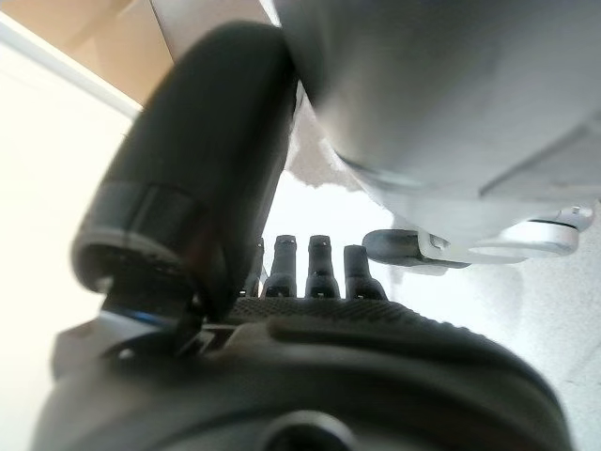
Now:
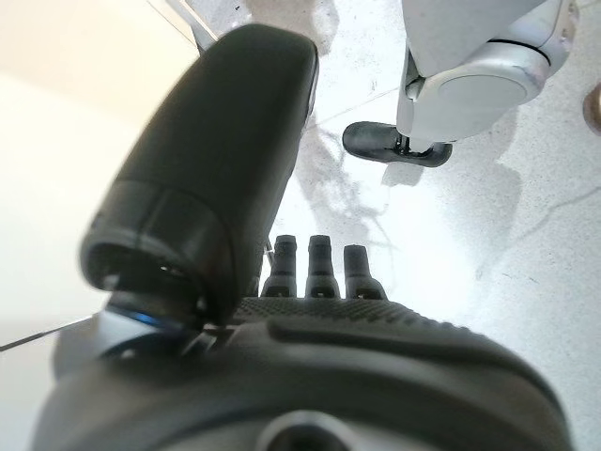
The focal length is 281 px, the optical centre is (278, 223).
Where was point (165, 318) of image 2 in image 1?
on the gripper
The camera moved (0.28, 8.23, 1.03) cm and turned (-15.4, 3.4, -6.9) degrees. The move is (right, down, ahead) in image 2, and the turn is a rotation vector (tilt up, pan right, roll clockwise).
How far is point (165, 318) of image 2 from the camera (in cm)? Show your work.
Match in image 1: it moves with the camera, so can't triangulate
Estimated depth ~ 5.8 cm
